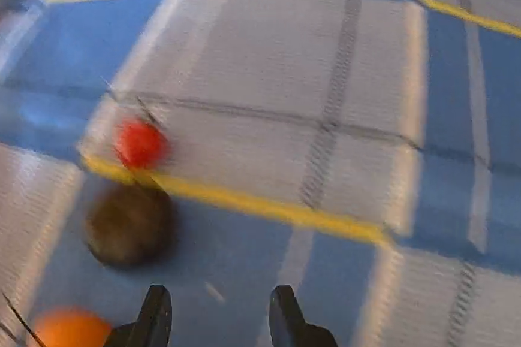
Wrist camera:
After mirroring the image top-to-bottom, is the red tomato at (x=138, y=142) on the right or left side?
Answer: Left.
If a hook dragged the red tomato at (x=138, y=142) horizontally until it lined up with the picture's centre, would it move right or left?
Answer: Right.
